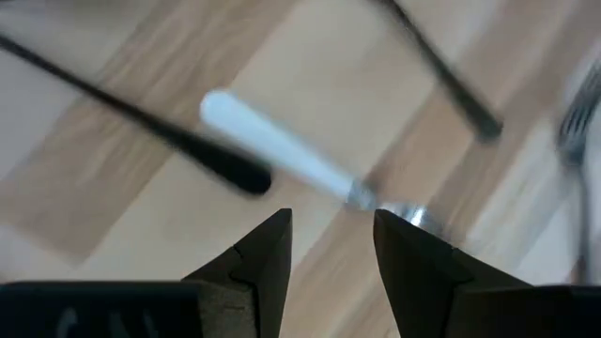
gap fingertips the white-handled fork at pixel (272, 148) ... 5.7 centimeters
